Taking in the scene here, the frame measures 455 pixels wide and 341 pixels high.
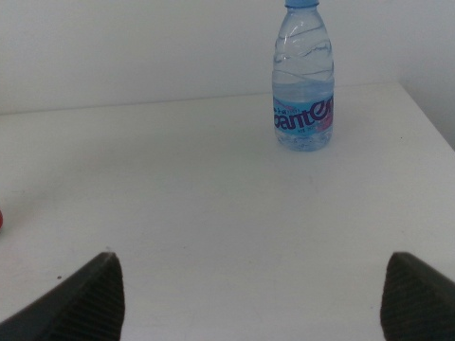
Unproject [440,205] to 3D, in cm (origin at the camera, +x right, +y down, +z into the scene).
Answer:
(18.4, 3.1, 37.3)

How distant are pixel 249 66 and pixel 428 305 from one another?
1.767ft

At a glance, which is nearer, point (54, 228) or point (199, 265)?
point (199, 265)

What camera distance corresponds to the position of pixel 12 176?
0.483m

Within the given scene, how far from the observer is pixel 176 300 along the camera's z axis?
0.308m

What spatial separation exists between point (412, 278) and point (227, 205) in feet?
0.997

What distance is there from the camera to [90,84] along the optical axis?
61.8cm

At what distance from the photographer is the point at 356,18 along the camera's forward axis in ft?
1.861

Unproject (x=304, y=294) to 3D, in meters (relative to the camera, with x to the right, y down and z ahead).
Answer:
(0.055, 0.088, 0.303)

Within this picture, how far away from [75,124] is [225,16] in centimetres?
25.0

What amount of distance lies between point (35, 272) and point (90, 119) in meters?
0.294

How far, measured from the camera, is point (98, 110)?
2.044 feet

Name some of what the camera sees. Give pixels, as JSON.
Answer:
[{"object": "clear blue-capped water bottle", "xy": [305, 80]}]

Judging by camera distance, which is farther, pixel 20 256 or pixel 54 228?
pixel 54 228

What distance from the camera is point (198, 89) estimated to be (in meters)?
0.621

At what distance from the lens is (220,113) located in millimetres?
580

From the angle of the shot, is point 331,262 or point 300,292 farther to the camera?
point 331,262

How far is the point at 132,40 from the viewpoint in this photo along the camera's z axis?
0.584m
